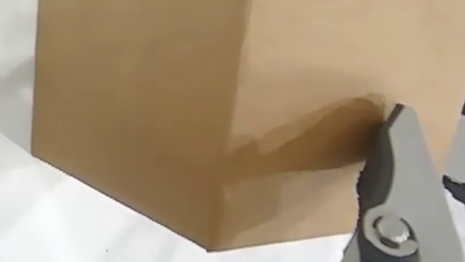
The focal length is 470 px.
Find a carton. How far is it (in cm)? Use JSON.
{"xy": [245, 81], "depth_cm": 10.3}
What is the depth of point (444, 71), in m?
0.135
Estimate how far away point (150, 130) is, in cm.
12.0
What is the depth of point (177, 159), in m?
0.115
